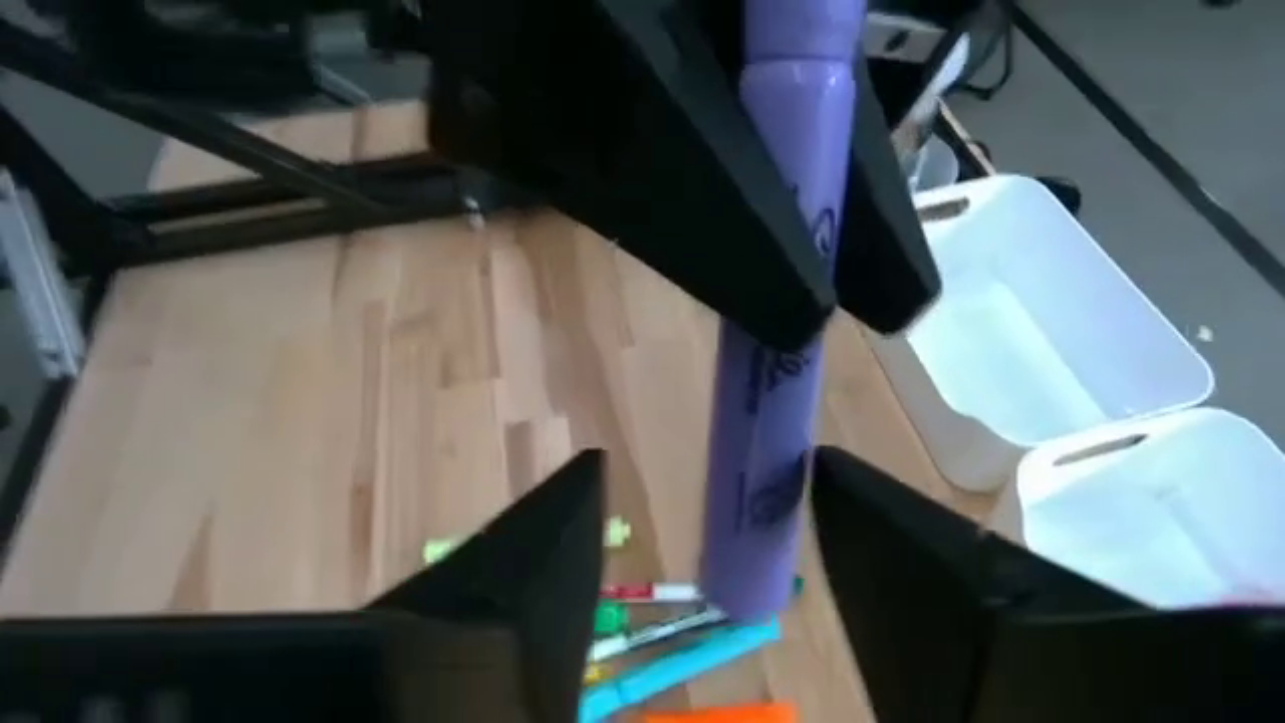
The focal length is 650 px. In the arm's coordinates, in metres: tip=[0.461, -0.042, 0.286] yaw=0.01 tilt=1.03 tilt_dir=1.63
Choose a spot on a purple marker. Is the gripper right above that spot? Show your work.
Purple marker: pixel (774, 382)
Spot straight below the gripper: (716, 473)
Error right in the image ≈ 0.009 m
Error up in the image ≈ 0.006 m
Image right, in the arm's axes = (cos(yaw), sin(yaw)) = (cos(0.01), sin(0.01)) = (1.000, 0.010)
Image up, in the arm's axes = (-sin(yaw), cos(yaw)) = (-0.010, 1.000)
Move = error right × image right + error up × image up = 0.009 × (1.000, 0.010) + 0.006 × (-0.010, 1.000) = (0.009, 0.006) m
Target = tip + move = (0.461, -0.042) + (0.009, 0.006) = (0.470, -0.036) m
Length of the move = √(0.009² + 0.006²) = 0.011 m
Lined up (within 0.02 m)? 0.011 < 0.02, so yes
